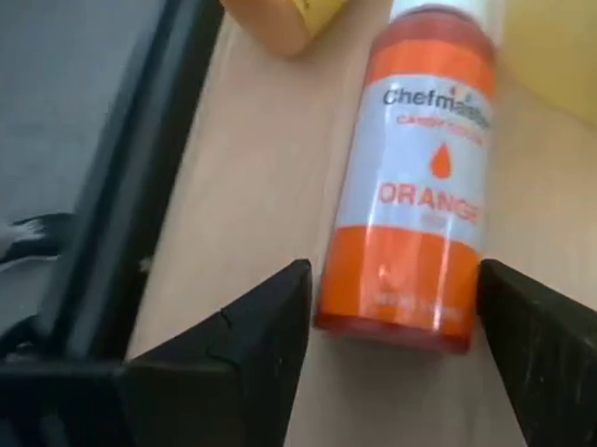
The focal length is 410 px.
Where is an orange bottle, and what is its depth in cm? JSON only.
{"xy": [399, 277], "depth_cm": 7.8}
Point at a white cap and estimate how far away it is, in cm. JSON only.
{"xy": [475, 9], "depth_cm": 10.2}
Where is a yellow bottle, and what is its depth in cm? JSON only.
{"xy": [283, 17], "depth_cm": 12.0}
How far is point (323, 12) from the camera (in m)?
0.125
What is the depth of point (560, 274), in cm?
10.9
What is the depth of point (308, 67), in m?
0.139
